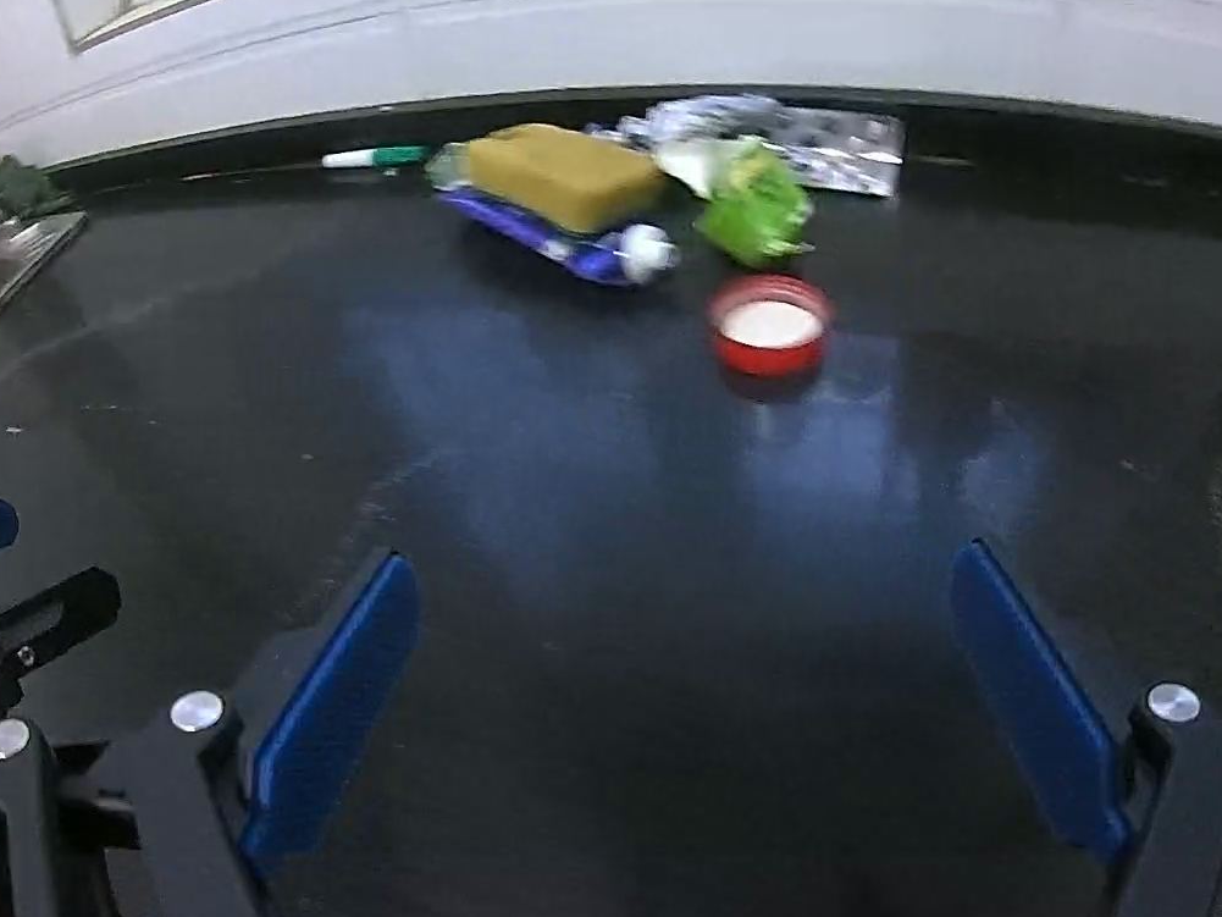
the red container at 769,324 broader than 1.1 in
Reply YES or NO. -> YES.
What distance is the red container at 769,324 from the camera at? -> 13.0 in.
